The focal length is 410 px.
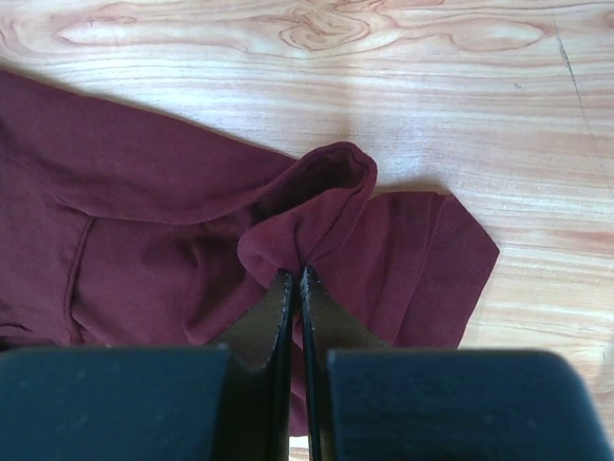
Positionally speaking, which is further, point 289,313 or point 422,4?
point 422,4

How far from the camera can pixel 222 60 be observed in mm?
218

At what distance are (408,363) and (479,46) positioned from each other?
213mm

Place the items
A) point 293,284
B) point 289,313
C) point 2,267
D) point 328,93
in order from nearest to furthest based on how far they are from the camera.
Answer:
point 289,313, point 293,284, point 328,93, point 2,267

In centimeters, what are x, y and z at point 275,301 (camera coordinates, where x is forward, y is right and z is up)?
(10.8, -0.8, -1.9)

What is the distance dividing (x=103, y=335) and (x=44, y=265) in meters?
0.06

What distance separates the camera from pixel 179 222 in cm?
24.1

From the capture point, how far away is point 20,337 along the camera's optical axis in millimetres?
283

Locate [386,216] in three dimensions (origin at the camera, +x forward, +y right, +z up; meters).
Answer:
(0.233, 0.045, 0.008)

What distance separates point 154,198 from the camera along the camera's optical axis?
24.2cm

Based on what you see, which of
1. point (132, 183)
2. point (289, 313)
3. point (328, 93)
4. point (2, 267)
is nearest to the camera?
point (289, 313)

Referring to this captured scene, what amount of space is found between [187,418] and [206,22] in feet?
0.73

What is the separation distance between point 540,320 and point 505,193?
8.8 cm

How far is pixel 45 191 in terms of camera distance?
0.810ft

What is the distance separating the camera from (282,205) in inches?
9.26

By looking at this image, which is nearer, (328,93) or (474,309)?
(328,93)

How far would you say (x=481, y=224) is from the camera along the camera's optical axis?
23.6cm

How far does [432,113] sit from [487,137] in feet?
0.11

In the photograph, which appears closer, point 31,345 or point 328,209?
point 328,209

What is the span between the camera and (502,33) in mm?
199

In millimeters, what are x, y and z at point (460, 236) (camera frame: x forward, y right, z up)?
(237, 89, -4)

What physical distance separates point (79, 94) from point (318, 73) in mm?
139

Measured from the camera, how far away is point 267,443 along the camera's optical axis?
62mm
